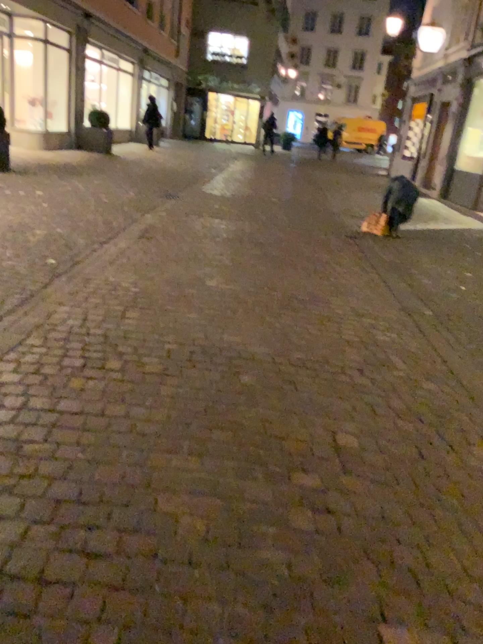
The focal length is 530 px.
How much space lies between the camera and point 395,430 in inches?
99.8

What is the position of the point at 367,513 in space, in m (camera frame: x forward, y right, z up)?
(1.93, 0.46, -0.72)

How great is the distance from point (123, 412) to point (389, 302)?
3031mm

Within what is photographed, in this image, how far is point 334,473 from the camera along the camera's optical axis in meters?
2.13

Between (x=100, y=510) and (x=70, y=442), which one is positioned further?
(x=70, y=442)

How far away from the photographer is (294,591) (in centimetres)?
155

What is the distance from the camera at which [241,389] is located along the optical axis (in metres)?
2.68

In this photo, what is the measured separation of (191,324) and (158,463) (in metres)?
1.51

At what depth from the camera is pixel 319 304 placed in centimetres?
427

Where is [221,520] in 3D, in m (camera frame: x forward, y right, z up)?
(1.78, -0.06, -0.69)

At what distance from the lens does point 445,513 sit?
6.60 feet

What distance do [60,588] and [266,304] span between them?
9.23 ft

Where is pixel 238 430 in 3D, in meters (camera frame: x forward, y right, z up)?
(2.32, -0.01, -0.50)

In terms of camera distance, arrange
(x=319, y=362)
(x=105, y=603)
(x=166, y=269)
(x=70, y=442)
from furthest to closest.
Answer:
(x=166, y=269) > (x=319, y=362) > (x=70, y=442) > (x=105, y=603)

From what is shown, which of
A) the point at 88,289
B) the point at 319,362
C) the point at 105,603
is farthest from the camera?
the point at 88,289

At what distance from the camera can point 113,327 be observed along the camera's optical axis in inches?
129

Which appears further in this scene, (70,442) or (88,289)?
(88,289)

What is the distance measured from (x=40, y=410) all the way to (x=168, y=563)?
3.37ft

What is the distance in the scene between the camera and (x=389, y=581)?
164cm

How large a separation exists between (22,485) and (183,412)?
76 cm

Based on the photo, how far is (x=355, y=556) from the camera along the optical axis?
1722 mm

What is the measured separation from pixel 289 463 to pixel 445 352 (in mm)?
2019
